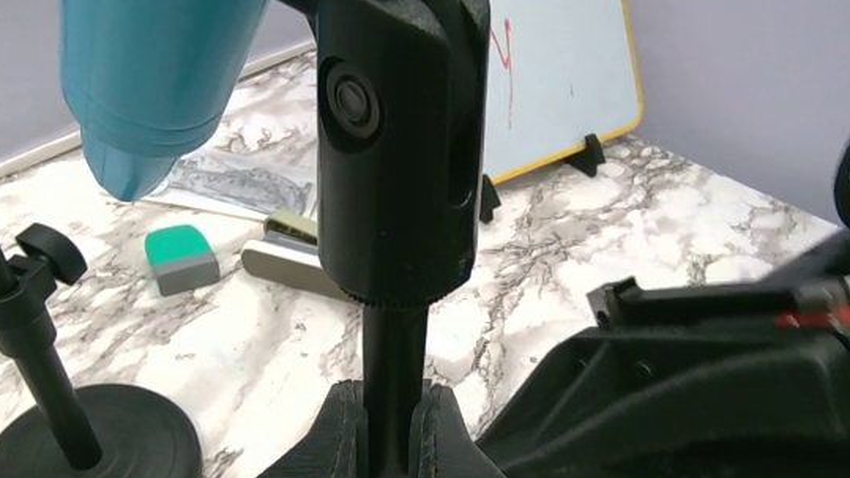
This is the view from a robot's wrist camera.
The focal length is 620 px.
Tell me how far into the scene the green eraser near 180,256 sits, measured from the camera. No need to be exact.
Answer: Approx. 44 centimetres
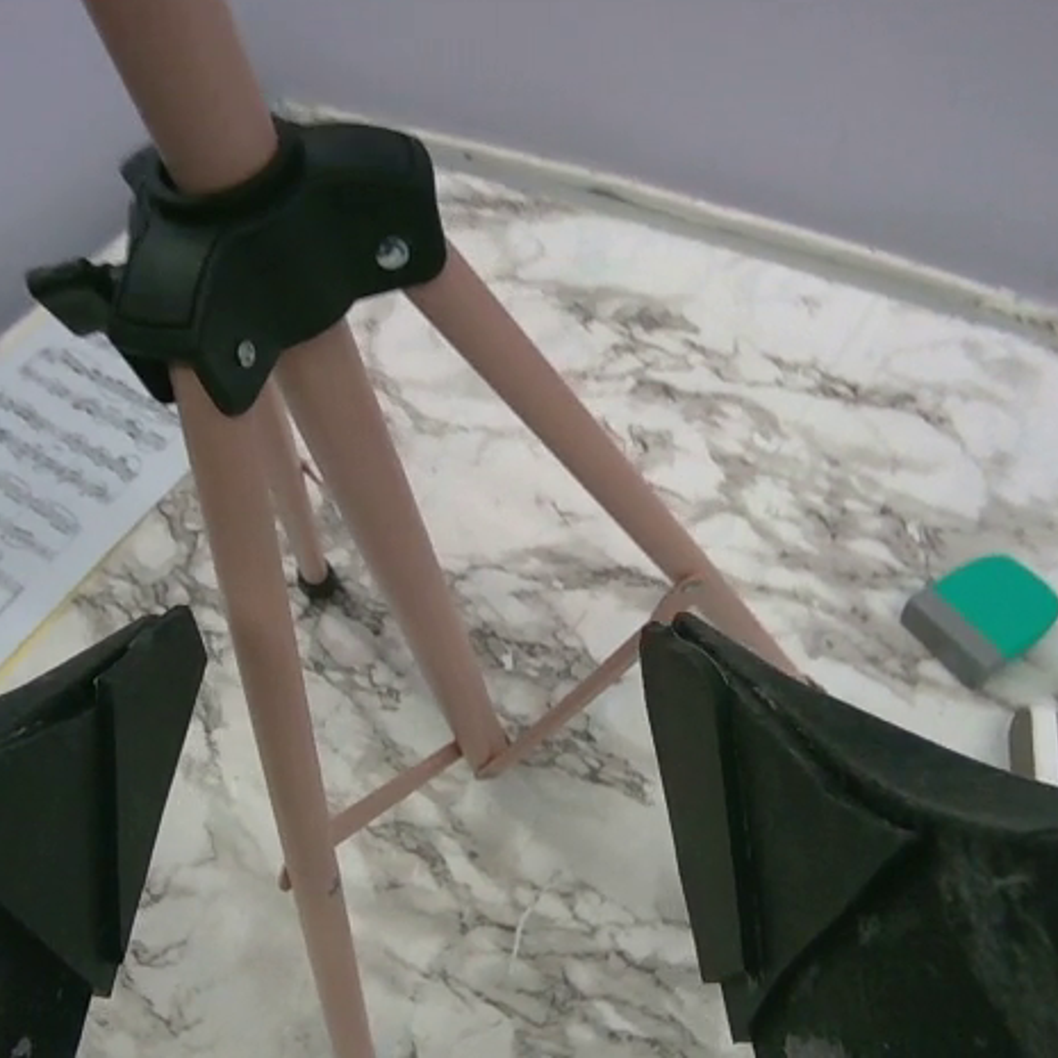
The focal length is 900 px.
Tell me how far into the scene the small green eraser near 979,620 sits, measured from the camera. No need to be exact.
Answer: Approx. 37 centimetres
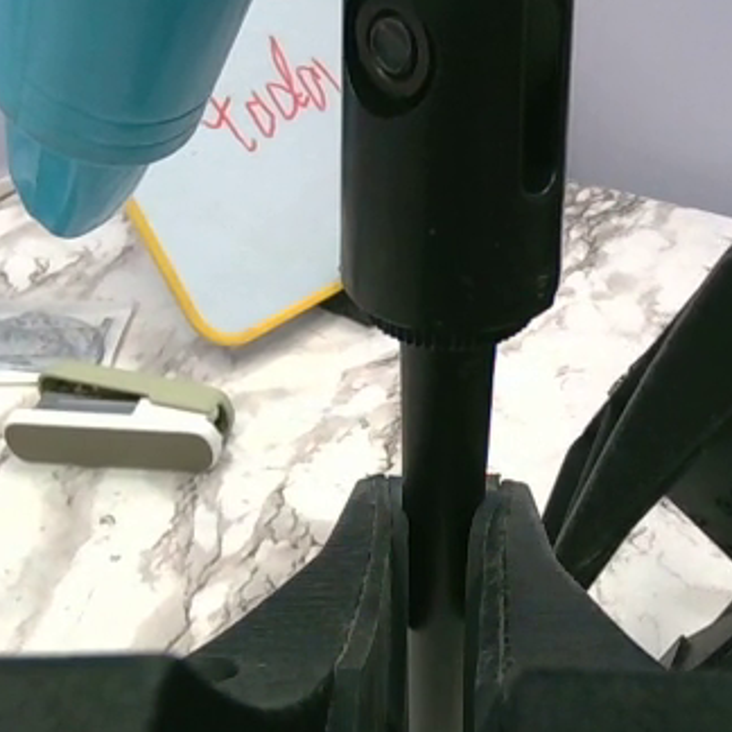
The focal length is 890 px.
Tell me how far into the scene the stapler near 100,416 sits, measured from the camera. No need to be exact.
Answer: Approx. 43 centimetres
